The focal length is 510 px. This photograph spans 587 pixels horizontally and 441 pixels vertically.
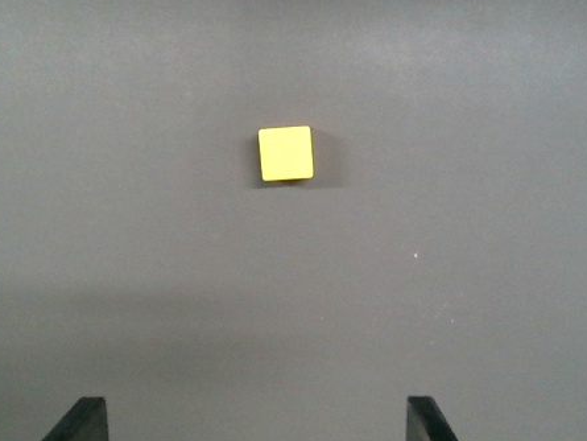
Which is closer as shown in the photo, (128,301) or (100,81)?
(100,81)

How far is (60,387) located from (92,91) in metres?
0.348

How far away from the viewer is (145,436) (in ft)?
1.977

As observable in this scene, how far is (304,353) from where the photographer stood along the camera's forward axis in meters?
0.580

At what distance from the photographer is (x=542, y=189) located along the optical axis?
0.544m

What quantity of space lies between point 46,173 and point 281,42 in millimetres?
294

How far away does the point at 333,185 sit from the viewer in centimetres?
55.0

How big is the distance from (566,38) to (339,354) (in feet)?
1.332

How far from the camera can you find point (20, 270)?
0.576m

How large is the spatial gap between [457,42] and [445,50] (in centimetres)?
1.4

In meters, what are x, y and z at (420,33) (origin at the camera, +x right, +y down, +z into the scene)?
(0.128, -0.189, 0.525)

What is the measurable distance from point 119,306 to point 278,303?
184 millimetres

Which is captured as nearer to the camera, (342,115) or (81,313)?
(342,115)

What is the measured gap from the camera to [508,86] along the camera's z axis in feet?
1.737

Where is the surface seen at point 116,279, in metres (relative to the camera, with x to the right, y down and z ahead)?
(-0.201, 0.067, 0.574)

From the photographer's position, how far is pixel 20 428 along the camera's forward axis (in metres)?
0.606

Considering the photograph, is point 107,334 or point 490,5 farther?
point 107,334

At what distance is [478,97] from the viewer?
0.532m

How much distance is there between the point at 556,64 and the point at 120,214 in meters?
0.484

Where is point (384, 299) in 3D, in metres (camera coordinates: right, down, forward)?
(0.101, 0.087, 0.567)

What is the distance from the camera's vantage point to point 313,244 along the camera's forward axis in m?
0.560
